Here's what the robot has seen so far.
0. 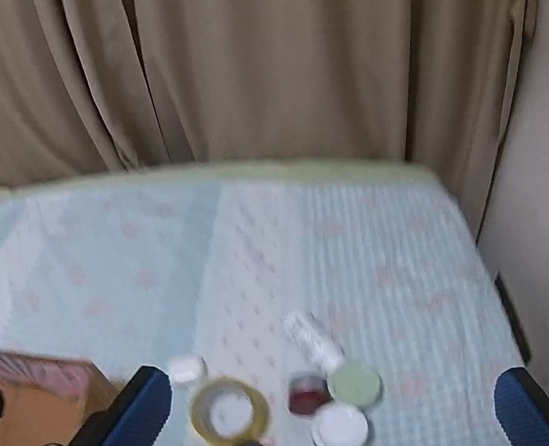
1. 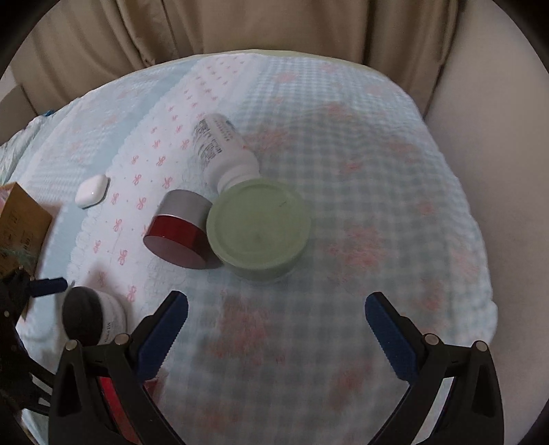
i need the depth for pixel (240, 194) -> 5.7 inches
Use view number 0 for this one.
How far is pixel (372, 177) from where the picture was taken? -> 32.5 inches
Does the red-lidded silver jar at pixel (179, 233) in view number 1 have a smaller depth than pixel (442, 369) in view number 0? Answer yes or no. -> Yes
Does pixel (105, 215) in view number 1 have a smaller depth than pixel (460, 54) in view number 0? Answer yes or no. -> Yes
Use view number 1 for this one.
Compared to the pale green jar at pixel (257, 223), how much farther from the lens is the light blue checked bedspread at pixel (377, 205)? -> 1.7 inches
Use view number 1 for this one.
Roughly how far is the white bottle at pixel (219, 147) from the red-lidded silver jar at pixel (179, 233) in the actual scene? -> 3.3 inches
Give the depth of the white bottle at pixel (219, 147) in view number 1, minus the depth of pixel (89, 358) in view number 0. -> -15.1 inches
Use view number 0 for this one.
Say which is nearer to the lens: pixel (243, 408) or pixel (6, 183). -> Pixel (243, 408)
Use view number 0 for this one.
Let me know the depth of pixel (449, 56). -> 26.9 inches
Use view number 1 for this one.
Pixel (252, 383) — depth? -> 4.7 inches
